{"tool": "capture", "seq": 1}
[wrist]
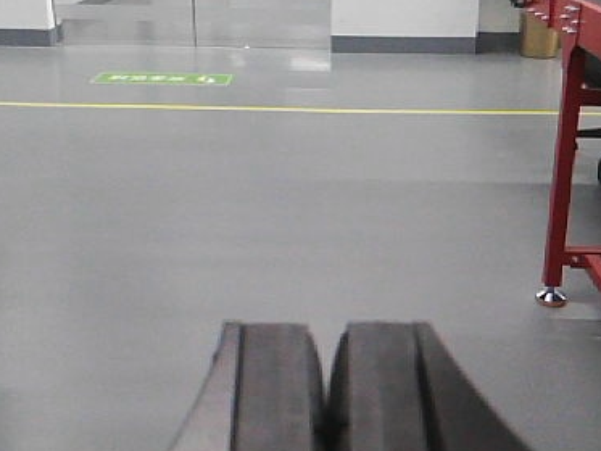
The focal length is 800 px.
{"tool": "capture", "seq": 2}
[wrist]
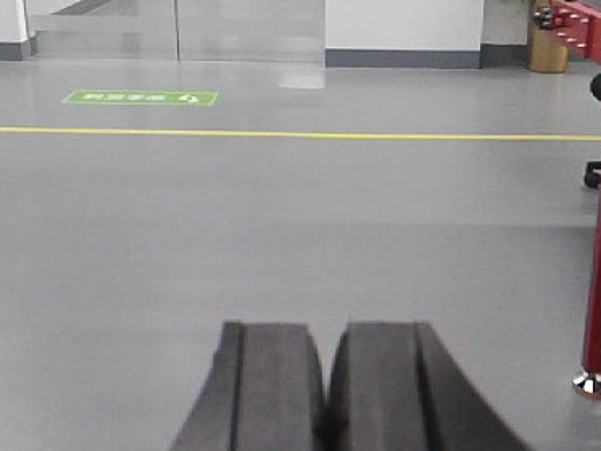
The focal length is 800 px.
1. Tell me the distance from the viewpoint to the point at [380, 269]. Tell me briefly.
Depth: 2.24 meters.
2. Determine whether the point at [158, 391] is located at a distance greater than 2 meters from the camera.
Nope.
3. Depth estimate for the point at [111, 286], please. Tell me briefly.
I'd estimate 2.15 meters.
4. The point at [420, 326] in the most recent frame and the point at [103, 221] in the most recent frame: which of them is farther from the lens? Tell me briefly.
I think the point at [103, 221] in the most recent frame.
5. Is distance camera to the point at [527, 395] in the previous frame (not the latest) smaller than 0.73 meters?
Nope.
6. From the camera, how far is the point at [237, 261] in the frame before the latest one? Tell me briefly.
Around 2.27 meters.
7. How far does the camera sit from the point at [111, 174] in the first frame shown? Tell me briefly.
Roughly 2.93 meters.
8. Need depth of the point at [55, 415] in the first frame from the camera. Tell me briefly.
It's about 1.64 meters away.
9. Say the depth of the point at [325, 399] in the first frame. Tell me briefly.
It's roughly 0.12 meters from the lens.
